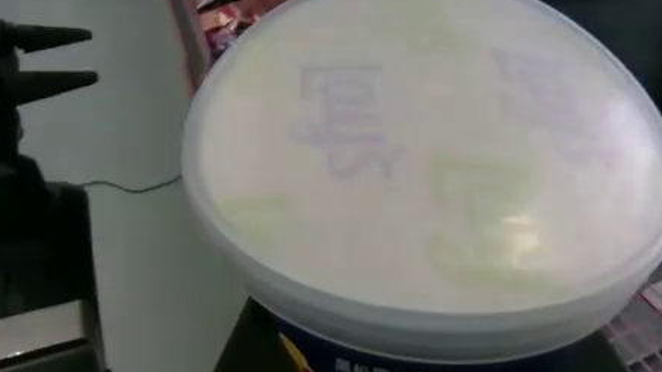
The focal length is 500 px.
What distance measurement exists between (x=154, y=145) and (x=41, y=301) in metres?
1.23

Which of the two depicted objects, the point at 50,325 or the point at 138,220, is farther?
the point at 138,220

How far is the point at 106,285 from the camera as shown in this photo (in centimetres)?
134.1

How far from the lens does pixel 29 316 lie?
1.666 feet

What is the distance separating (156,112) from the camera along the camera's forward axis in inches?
72.09

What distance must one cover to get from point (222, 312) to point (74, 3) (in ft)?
6.96

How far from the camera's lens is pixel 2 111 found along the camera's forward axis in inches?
19.03

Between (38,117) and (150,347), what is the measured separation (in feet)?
3.80

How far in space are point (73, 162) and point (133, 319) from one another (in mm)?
703

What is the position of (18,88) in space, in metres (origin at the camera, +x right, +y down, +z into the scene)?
(-0.292, -0.091, 0.482)

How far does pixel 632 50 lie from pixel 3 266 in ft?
2.11

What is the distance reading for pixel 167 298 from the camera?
127.3cm

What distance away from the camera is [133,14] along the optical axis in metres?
2.42

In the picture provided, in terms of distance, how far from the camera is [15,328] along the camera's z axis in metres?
0.50

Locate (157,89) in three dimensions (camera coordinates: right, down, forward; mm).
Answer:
(-656, -364, 1934)

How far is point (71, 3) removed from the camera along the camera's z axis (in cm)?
260.3

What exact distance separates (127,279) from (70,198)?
0.78 m

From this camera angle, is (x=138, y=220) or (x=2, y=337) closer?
(x=2, y=337)

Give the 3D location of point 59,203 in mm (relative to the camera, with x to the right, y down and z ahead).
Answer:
(-323, 21, 607)

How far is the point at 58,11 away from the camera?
254.5 cm
